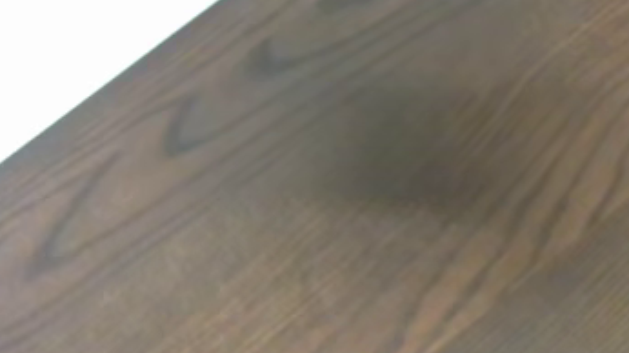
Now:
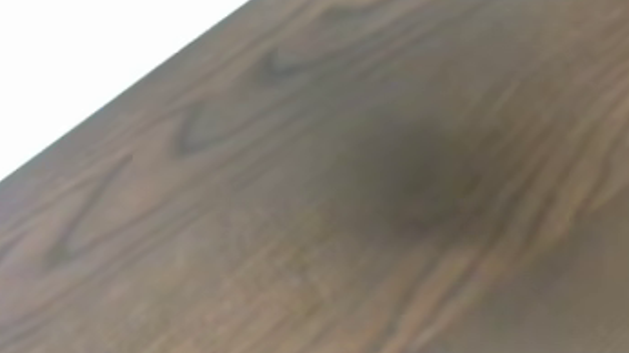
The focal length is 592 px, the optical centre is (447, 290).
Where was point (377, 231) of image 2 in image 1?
[381, 236]
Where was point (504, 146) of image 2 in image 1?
[513, 146]
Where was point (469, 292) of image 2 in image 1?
[479, 300]
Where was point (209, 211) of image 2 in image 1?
[203, 214]
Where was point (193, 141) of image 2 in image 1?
[184, 137]
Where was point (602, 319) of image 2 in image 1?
[617, 330]
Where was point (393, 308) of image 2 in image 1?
[399, 317]
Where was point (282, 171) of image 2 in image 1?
[279, 171]
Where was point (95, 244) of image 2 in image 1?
[83, 248]
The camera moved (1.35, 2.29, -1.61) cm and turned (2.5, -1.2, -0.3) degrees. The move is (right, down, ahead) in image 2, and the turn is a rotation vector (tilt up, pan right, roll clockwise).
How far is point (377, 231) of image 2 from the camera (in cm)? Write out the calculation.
Same point in image 1: (381, 236)
Lens distortion: small
Corrected for the turn = (381, 236) rotated by (-2.5, 1.2, 0.3) degrees = (394, 262)
Parallax in y = 262 − 231 = 31 px
Pixels from centre = 262 − 290 = -28 px
Depth = (focal length × move down − pixels from centre × move ahead) ÷ parallax = (592 × 2.29 − (-28) × (-1.61)) ÷ 31 = (1355.68 − 45.08) ÷ 31 = 1310.6 ÷ 31 = 42.3 cm
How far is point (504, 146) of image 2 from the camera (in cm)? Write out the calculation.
Same point in image 1: (513, 146)
Lens distortion: small
Corrected for the turn = (513, 146) rotated by (-2.5, 1.2, 0.3) degrees = (526, 173)
Parallax in y = 173 − 146 = 27 px
Pixels from centre = 173 − 290 = -117 px
Depth = (focal length × move down − pixels from centre × move ahead) ÷ parallax = (592 × 2.29 − (-117) × (-1.61)) ÷ 27 = (1355.68 − 188.37) ÷ 27 = 1167.31 ÷ 27 = 43.2 cm
